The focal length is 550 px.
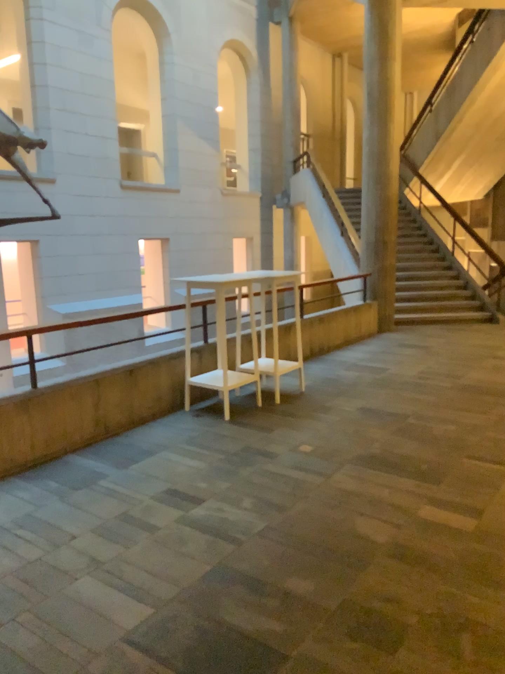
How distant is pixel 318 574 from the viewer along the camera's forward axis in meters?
2.49

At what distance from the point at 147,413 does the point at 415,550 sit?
2632 millimetres

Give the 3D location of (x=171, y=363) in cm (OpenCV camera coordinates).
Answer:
(-70, 29, 481)

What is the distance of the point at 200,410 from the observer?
4801mm

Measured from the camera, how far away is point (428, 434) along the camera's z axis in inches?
163

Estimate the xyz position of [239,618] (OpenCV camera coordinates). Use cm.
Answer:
(-5, 117, 222)

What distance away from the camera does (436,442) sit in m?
3.98

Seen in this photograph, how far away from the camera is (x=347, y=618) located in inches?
86.8

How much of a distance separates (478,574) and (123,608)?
156 centimetres

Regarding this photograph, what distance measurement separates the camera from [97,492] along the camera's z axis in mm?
3336

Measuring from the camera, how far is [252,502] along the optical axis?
316cm

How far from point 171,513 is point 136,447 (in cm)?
108

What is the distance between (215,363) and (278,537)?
217 centimetres

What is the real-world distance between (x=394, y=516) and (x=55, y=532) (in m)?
1.81

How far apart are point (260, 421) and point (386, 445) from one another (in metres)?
1.06

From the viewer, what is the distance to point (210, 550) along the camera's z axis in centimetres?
269

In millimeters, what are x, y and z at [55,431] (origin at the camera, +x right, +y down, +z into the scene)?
(-1409, 733, 3949)

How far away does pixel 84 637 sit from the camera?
213 cm
